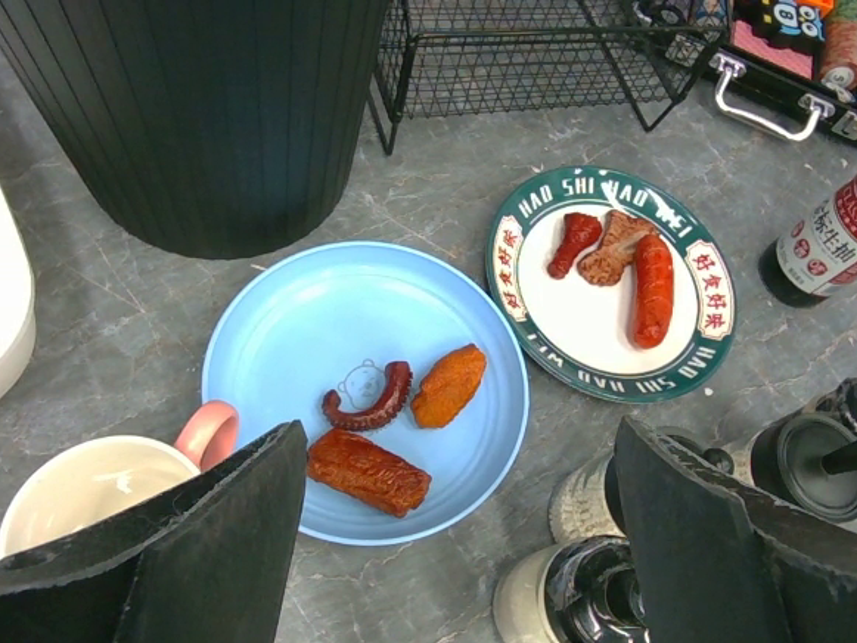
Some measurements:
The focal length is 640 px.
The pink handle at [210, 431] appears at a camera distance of 300 millimeters.
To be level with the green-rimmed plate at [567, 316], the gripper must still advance 241 millimeters.
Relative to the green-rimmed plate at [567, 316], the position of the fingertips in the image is lower.
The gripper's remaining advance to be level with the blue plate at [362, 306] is 222 millimeters.
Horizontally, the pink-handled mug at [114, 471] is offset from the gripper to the left.
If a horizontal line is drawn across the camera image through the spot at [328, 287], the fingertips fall below it.
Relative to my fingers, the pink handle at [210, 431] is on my left.
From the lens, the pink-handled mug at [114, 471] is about 286 millimeters away.
